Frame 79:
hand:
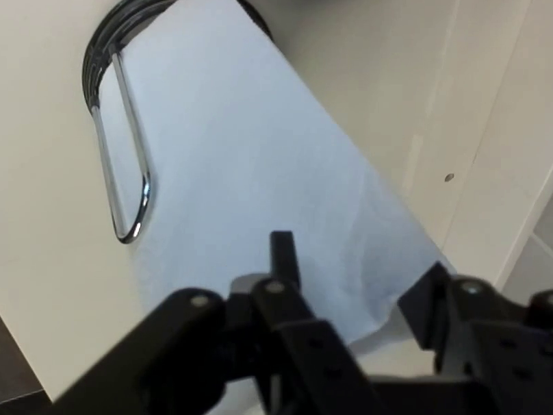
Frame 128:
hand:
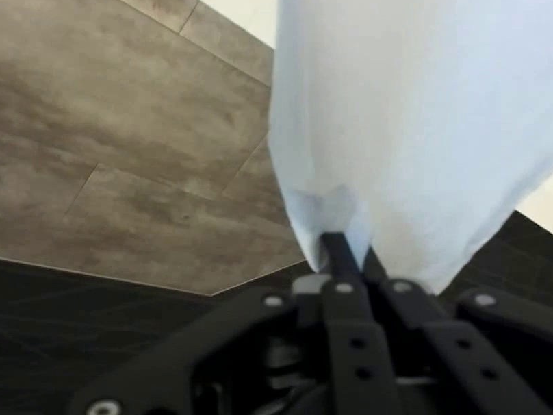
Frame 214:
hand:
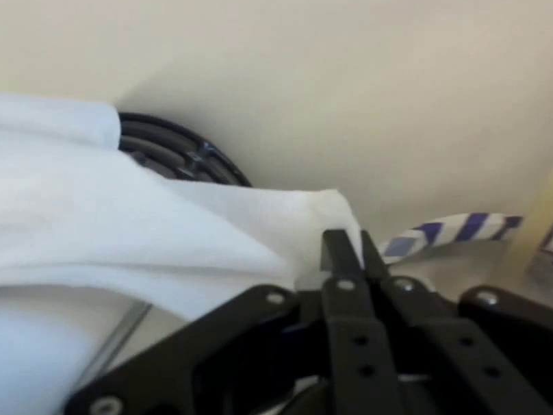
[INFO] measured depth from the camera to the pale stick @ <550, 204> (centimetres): 20.3
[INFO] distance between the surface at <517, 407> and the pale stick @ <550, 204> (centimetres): 14.6
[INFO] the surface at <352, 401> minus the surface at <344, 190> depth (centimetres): -19.1
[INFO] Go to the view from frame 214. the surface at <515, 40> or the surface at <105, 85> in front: surface at <515, 40>
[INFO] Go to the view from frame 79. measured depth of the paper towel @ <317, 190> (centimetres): 19.9
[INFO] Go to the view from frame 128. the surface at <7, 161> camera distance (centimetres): 144.9
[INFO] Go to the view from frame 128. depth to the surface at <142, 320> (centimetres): 222.9
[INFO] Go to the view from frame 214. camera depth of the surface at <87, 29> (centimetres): 25.9
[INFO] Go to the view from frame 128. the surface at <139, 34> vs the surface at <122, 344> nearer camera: surface at <139, 34>
